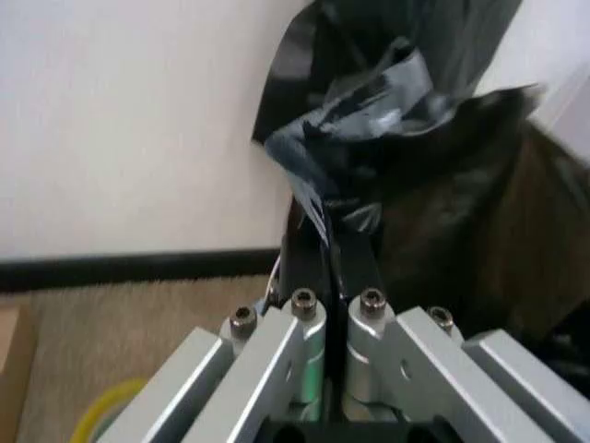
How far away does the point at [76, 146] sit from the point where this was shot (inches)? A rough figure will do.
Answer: Depth: 12 inches.
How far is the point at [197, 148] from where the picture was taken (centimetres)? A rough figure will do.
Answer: I'd estimate 34 centimetres.
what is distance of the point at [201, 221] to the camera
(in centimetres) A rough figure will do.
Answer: 40 centimetres, roughly.
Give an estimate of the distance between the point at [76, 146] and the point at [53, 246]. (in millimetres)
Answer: Around 121 millimetres, point to point.
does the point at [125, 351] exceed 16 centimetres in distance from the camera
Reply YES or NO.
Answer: YES
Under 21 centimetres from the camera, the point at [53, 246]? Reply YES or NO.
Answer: NO
